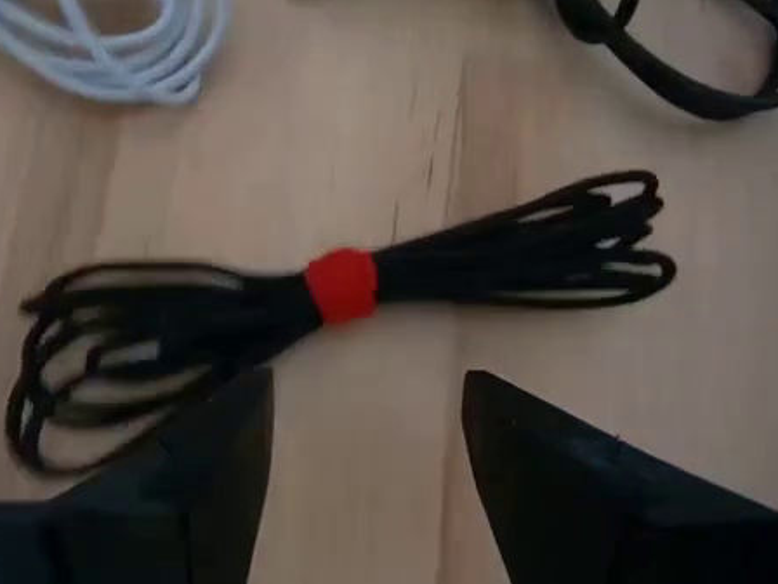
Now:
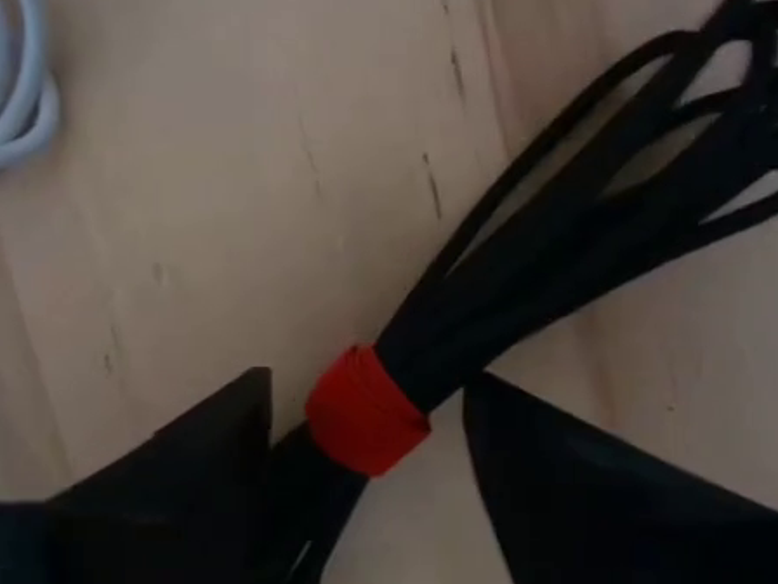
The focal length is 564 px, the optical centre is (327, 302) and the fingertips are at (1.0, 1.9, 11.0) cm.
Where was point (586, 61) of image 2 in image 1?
[503, 197]
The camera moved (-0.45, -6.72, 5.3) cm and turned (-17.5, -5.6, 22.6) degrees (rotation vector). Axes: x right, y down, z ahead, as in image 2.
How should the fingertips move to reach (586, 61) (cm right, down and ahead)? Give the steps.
Match in image 1: (503, 197)
Lens distortion: small
Corrected for the turn = (503, 197) rotated by (17.5, 5.6, -22.6) degrees = (492, -88)
Parallax in y = -88 - 61 = -149 px
Pixels from centre = -88 - 302 = -390 px
Depth = (focal length * move down - pixels from centre * move ahead) / parallax = (564 * (-6.72) - (-390) * 5.3) / (-149) = (-3790.08 - (-2067)) / (-149) = -1723.08 / (-149) = 11.6 cm
Right of the camera = (x - centre x) * depth / focal length = (586 - 327) * 11.6 / 564 = 5.3 cm
Down from the camera = (y - centre y) * depth / focal length = (61 - 302) * 11.6 / 564 = -5.0 cm
Offset = (right, down, depth) - fingertips = (5.3, -5.0, 11.6) - (1.0, 1.9, 11.0) = (4.3, -6.9, 0.6) cm
Would the fingertips close on that exact spot? no
